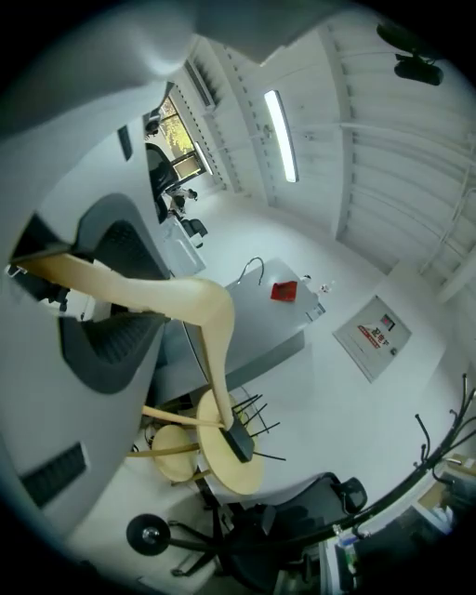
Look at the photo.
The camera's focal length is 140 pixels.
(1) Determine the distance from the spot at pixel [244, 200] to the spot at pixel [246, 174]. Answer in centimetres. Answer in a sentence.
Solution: The straight-line distance between the spot at pixel [244, 200] and the spot at pixel [246, 174] is 71.7 cm.
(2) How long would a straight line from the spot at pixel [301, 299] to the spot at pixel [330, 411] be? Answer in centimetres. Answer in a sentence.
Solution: Between the spot at pixel [301, 299] and the spot at pixel [330, 411], the distance is 81.1 cm.
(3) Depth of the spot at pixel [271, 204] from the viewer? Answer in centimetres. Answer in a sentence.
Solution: The spot at pixel [271, 204] appears at a camera distance of 281.9 cm.
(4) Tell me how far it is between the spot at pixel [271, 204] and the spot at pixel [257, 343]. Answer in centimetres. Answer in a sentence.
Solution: The spot at pixel [271, 204] and the spot at pixel [257, 343] sit about 315.7 cm from each other.
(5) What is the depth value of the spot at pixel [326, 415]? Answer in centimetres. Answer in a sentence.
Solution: The spot at pixel [326, 415] sits 68.8 cm from the camera.
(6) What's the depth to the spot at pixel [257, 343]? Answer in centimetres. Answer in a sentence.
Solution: The spot at pixel [257, 343] is at a depth of 79.1 cm.
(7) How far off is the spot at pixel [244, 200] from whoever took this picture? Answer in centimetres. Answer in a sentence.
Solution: Measured from the camera, the spot at pixel [244, 200] is 339.4 cm away.
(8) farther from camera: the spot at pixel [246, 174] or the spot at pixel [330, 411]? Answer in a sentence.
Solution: As for the spot at pixel [246, 174] and the spot at pixel [330, 411], the farther away is the spot at pixel [246, 174].
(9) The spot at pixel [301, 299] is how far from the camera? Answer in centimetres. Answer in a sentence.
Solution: The spot at pixel [301, 299] sits 83.0 cm from the camera.
